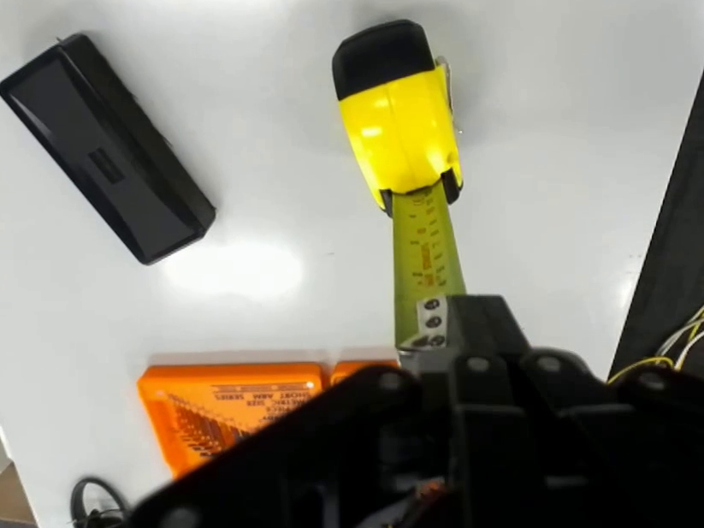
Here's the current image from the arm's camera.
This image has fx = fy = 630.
* **lens-to-white table at pixel (545,172) distance:** 0.352m
* **the spot at (676,53) distance to camera:** 0.315m
* **real distance the black oblong case at pixel (109,151) to the spot at (346,88):** 0.141m
* **measured depth of the spot at (501,27):** 0.313m
* **est. distance the spot at (595,85) to the white table at pixel (545,172):** 0.053m
* **farther from lens, the black oblong case at pixel (109,151) or the spot at (465,392):** the black oblong case at pixel (109,151)
